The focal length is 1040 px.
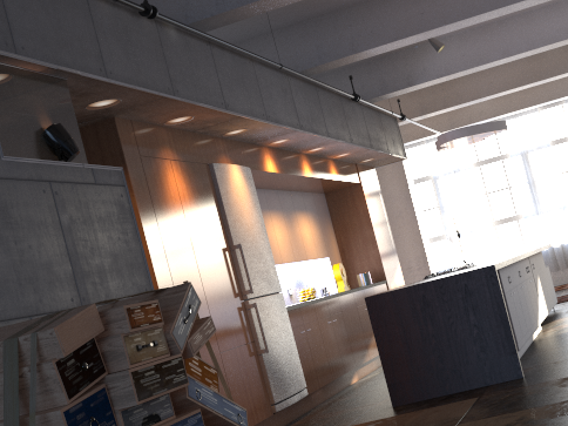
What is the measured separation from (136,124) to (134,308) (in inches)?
150

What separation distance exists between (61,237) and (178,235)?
8.69 ft

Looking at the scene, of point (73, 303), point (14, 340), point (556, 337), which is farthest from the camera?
point (556, 337)

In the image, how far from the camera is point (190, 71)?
8.11m

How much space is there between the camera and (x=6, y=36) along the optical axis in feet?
18.8

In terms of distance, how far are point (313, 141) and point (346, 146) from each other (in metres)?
1.11

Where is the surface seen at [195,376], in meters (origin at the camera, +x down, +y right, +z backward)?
(0.80, -0.43, -5.10)

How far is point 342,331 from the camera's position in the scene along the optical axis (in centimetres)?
1172

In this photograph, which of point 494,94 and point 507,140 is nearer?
point 494,94

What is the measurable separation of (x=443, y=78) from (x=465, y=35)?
0.62 m

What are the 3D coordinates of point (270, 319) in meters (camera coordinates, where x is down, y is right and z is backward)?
(0.97, -0.12, -9.48)

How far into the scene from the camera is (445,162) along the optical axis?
73.1ft

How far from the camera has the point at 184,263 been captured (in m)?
8.24

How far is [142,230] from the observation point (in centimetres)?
773

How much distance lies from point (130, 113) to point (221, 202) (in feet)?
5.48

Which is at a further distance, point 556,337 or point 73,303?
point 556,337

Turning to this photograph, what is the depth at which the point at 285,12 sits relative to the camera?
10.8 m

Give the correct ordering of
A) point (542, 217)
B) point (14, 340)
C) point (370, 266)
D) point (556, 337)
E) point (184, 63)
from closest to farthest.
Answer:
point (14, 340)
point (184, 63)
point (556, 337)
point (370, 266)
point (542, 217)

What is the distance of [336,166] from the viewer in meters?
13.4

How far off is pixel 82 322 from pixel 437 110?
43.0 feet

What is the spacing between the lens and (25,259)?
528 centimetres

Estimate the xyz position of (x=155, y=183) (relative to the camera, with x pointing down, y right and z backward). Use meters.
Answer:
(-0.22, -0.98, -8.14)
